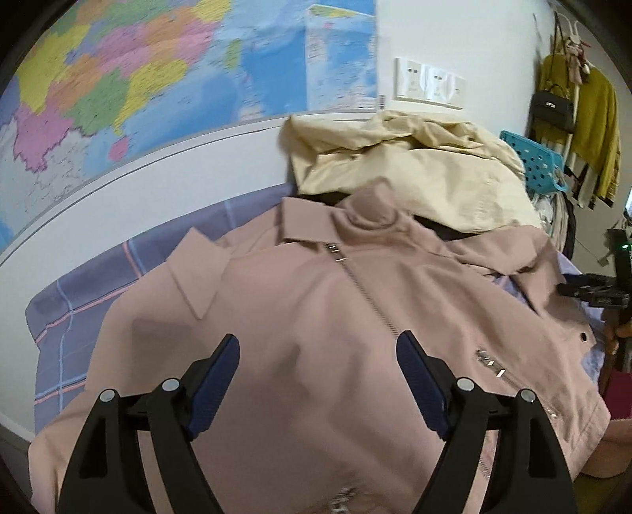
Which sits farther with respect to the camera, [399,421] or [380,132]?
[380,132]

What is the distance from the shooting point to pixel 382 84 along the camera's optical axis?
11.56 inches

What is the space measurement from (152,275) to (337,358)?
0.697ft

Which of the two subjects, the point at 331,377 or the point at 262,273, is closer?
the point at 331,377

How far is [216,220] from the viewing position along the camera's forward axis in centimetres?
31.8

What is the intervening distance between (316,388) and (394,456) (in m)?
0.085

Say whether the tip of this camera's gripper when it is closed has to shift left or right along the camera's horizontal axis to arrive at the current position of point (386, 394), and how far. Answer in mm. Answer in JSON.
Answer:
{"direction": "right", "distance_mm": 56}

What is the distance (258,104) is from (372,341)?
307mm

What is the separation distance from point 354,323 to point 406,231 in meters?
0.126

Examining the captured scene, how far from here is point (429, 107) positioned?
1.180 feet

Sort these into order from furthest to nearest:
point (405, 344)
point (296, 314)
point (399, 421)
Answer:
point (296, 314) → point (399, 421) → point (405, 344)

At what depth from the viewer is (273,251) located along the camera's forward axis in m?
0.279

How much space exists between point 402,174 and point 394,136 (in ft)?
0.187

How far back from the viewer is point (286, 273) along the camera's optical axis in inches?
10.25

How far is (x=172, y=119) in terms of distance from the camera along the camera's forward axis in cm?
21.1

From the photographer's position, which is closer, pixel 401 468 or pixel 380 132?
pixel 401 468

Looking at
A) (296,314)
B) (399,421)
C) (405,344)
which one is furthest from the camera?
(296,314)

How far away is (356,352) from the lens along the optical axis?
19.6cm

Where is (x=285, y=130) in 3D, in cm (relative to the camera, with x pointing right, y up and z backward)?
(-4.2, 19.8, -29.4)

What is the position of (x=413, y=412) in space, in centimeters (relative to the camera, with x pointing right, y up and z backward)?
(7.7, -10.9, -15.9)

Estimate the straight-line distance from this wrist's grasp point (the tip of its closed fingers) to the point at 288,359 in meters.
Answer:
0.081

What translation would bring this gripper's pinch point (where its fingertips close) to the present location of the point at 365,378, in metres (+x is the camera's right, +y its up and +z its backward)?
(0.039, -0.049, -0.049)

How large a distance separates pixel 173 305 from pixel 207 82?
0.856 feet

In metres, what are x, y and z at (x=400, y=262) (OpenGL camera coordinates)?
(0.095, 0.013, -0.261)

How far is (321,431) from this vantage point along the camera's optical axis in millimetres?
156

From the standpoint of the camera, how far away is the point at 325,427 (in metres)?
0.158

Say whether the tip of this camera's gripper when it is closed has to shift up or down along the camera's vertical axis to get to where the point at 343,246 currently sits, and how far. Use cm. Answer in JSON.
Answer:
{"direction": "up", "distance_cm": 6.6}
